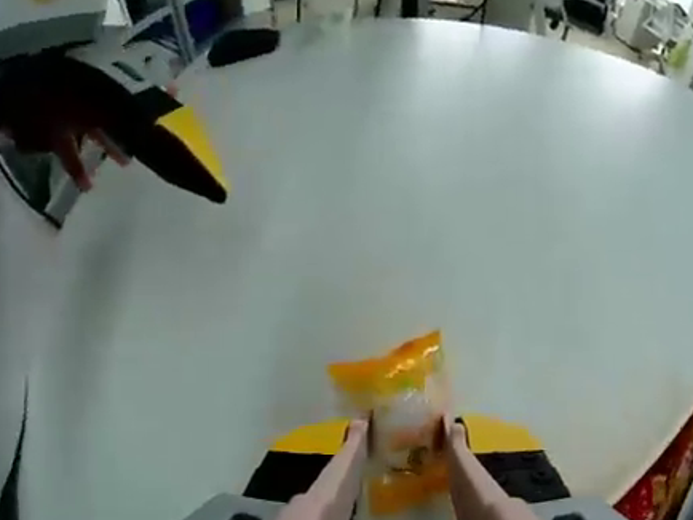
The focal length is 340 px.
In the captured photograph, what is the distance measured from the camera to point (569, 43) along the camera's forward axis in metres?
0.36

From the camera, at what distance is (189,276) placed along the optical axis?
7.35 inches

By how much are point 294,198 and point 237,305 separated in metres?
0.08

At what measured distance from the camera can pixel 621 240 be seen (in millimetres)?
165

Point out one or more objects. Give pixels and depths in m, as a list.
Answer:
- white desk [497,219]: 0.184 m

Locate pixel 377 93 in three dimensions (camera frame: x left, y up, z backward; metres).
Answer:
(-0.023, 0.148, -0.273)

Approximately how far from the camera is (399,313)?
16.0 centimetres

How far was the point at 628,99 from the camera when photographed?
267 mm

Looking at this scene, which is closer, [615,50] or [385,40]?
[385,40]

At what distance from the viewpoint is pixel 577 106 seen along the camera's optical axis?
25.3cm

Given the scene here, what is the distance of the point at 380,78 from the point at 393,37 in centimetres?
12.8

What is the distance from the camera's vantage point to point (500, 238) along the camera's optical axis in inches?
6.95

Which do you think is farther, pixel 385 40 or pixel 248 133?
pixel 385 40

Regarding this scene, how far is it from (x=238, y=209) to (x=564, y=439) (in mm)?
223

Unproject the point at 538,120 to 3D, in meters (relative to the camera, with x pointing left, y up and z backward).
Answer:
(-0.160, 0.123, -0.239)

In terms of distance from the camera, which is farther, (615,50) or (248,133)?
(615,50)

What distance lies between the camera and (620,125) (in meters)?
0.23

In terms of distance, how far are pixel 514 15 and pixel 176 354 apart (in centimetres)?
238.4
